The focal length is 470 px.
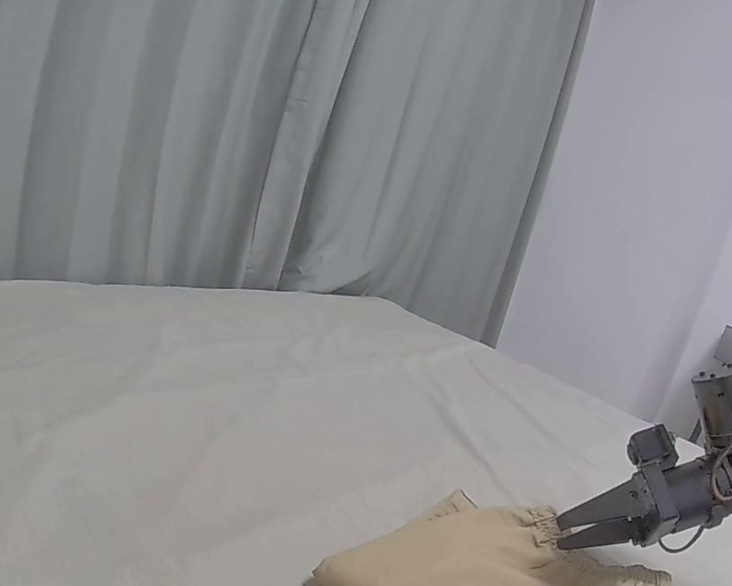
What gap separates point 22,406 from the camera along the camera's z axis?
0.438m

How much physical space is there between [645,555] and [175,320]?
0.880 meters

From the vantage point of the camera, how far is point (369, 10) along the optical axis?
142.1cm

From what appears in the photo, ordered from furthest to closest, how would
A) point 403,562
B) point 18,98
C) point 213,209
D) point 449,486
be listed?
point 213,209 > point 18,98 > point 449,486 > point 403,562

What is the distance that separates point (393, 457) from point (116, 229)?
37.90 inches

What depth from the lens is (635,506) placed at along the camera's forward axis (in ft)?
1.043

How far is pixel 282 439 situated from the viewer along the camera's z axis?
0.513 metres

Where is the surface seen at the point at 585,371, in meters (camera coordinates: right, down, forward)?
(1.037, 0.331, 2.073)

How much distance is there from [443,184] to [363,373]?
1152 mm

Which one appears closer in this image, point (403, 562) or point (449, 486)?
point (403, 562)

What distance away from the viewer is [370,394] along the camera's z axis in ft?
2.391

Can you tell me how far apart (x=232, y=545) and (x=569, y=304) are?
2.110m

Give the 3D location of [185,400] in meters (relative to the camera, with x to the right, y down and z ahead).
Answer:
(-0.226, 0.124, 0.555)

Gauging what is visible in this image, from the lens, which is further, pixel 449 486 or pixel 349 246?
pixel 349 246

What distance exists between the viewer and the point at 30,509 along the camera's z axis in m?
0.294

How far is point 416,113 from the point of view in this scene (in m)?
1.630

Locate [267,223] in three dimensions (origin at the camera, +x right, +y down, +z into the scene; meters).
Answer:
(-0.285, -0.208, 1.399)

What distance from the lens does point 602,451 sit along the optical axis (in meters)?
0.720

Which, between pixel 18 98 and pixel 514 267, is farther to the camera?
pixel 514 267

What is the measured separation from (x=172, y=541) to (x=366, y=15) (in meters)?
1.534

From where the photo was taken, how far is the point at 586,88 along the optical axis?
213.6 cm

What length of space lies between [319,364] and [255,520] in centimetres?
47.6

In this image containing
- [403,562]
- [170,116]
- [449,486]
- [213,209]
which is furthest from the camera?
[213,209]
